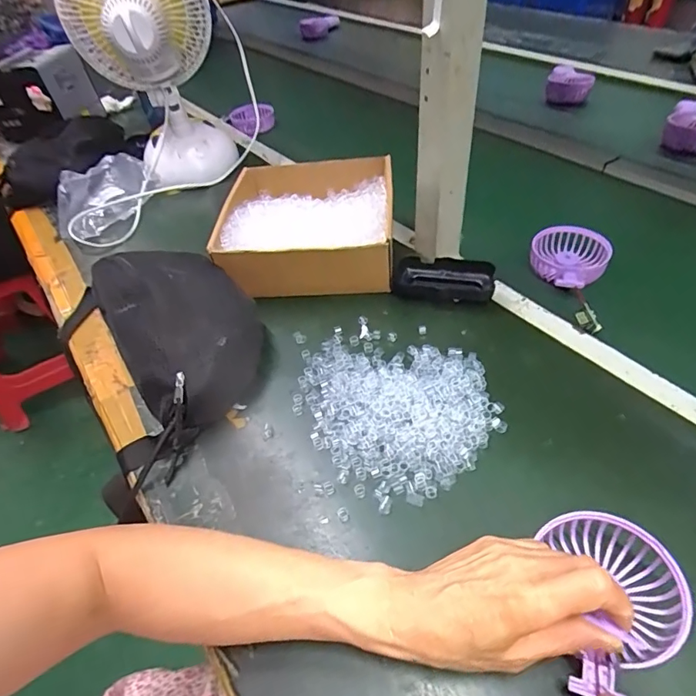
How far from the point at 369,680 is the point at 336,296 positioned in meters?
0.375

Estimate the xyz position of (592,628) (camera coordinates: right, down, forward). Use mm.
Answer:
(134, 154, 260)

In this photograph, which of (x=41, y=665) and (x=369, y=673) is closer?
(x=41, y=665)

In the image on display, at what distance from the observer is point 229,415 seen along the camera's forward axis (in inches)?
17.71

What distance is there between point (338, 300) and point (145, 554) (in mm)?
331

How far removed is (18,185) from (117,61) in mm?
280

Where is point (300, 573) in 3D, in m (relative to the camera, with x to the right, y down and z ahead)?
(-0.031, 0.146, 0.306)

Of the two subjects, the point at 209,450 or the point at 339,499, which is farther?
the point at 209,450

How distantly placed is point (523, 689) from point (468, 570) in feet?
0.281

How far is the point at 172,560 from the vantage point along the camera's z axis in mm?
312

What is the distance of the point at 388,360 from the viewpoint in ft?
1.555

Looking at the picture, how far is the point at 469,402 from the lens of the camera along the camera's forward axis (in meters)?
0.422

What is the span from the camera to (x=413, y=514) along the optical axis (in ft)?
1.220

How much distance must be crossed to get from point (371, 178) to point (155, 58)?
346 mm

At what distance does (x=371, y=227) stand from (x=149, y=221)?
410 millimetres

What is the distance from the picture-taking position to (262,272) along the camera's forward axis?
535 millimetres

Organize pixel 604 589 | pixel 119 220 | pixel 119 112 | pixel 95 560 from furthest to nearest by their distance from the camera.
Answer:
pixel 119 112 → pixel 119 220 → pixel 95 560 → pixel 604 589

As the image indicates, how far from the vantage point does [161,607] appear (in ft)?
0.966

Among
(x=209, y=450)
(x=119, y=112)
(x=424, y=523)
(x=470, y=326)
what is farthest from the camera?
(x=119, y=112)

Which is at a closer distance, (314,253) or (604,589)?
(604,589)

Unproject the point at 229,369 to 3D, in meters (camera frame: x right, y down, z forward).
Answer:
(-0.113, 0.021, 0.454)

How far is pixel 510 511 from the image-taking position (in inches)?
14.39

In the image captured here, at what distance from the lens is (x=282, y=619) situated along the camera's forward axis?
0.964ft
